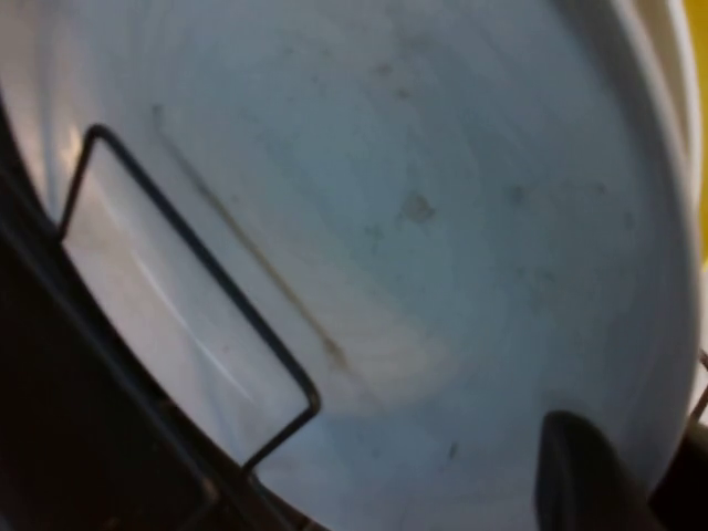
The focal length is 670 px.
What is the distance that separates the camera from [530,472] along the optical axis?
13.9 cm

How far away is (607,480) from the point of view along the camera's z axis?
0.289 ft

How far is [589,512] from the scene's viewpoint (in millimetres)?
81
